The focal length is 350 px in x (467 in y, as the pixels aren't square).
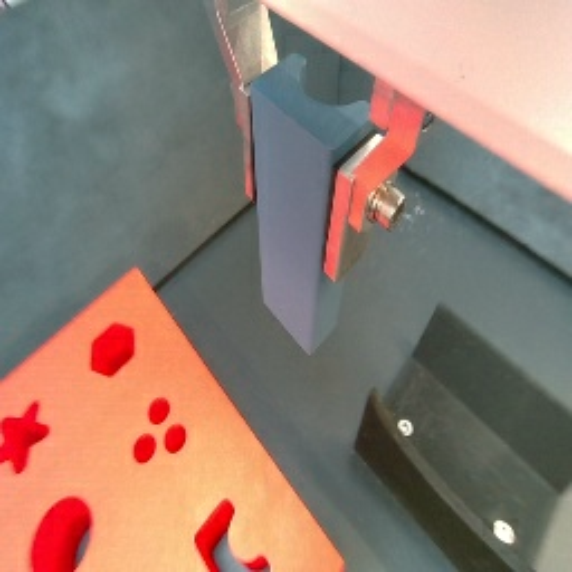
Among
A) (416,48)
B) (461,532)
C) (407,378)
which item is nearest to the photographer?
(416,48)

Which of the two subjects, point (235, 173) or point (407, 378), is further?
point (235, 173)

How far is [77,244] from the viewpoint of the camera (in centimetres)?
30.5

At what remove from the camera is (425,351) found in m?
0.283

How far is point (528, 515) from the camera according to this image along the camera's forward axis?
9.17 inches

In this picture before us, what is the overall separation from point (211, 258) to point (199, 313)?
5.1 centimetres

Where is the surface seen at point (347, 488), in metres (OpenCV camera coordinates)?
(0.050, 0.109, 0.254)

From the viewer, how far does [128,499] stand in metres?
0.212

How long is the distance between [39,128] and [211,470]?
0.834 ft

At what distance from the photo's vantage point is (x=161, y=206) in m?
0.338

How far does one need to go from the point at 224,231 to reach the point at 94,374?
17.2 cm

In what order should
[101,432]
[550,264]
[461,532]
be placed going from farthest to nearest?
[550,264] → [101,432] → [461,532]

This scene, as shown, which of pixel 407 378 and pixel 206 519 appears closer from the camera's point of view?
pixel 206 519

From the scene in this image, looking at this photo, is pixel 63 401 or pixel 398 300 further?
pixel 398 300

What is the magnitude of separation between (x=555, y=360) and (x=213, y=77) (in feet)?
1.211

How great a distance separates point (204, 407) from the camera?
235 millimetres

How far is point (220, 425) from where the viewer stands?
229mm

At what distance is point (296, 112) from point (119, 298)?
216 mm

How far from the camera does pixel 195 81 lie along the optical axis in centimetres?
34.9

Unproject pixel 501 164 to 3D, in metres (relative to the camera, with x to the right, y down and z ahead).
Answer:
(0.218, -0.091, 0.339)

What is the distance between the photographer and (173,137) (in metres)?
0.340

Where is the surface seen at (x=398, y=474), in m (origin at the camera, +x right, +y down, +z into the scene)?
(0.077, 0.091, 0.226)

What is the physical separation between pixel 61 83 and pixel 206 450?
262 millimetres
